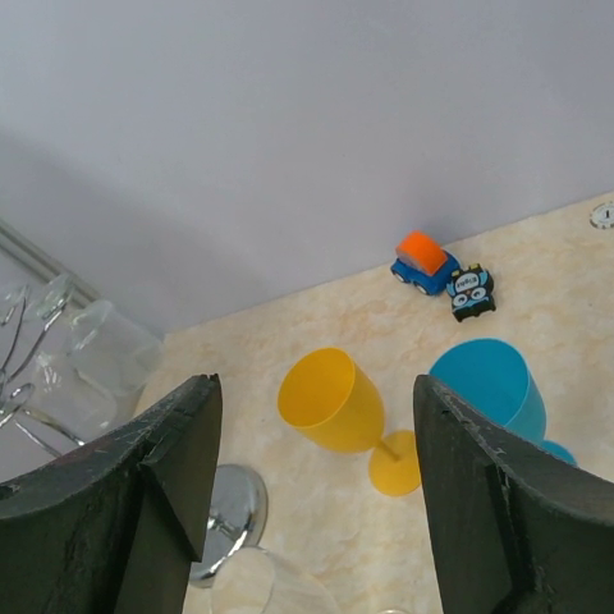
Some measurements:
**Question:** width of the toy car at (472, 280), in cm? Roughly is fine. Leave out the unit.
**Answer:** 5

**Question:** How far are the toy car at (472, 280) and the yellow goblet at (317, 393) from each other, in cm? Roughly is fine. Leave out the unit.
**Answer:** 26

**Question:** Give the depth of the toy car at (472, 280) relative to the camera. Report lengths in cm. Roughly is fine. Leave out the unit.
**Answer:** 67

